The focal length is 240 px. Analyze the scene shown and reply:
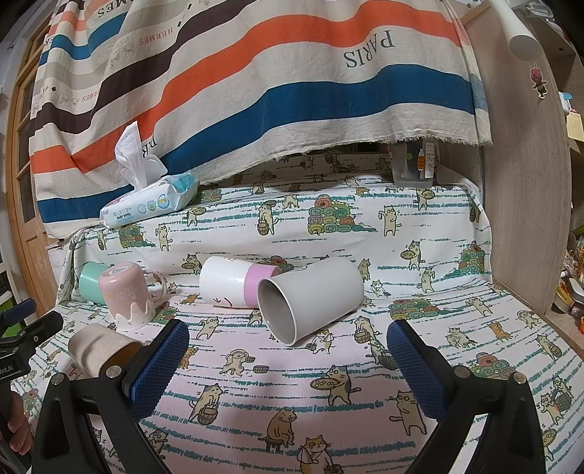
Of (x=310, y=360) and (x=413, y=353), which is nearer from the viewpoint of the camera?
(x=413, y=353)

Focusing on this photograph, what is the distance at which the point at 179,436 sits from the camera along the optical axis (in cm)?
13.1

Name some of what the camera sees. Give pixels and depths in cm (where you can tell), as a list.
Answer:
- striped cloth (270,87): 30.9 cm
- pink mug (128,296): 28.8 cm
- mint green cup (90,280): 36.6 cm
- grey cup (308,300): 23.5 cm
- lilac band (258,288)

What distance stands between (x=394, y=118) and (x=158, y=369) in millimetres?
376

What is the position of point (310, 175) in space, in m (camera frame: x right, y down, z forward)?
(0.038, -0.129, 0.488)

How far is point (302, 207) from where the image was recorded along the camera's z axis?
0.373 meters

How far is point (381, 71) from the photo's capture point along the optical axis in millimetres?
281

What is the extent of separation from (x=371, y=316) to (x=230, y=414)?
212 millimetres

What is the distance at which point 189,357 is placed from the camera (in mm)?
239

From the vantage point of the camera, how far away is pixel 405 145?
332 millimetres

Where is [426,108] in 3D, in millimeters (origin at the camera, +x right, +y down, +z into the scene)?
(191, -188, 264)

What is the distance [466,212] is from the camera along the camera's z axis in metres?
0.356

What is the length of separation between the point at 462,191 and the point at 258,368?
1.417ft

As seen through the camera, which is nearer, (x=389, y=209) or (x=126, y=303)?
(x=126, y=303)

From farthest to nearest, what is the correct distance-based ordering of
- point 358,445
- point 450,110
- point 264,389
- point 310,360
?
point 450,110, point 310,360, point 264,389, point 358,445

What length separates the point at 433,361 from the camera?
6.6cm

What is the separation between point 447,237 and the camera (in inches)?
14.43

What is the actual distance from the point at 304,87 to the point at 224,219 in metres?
0.247
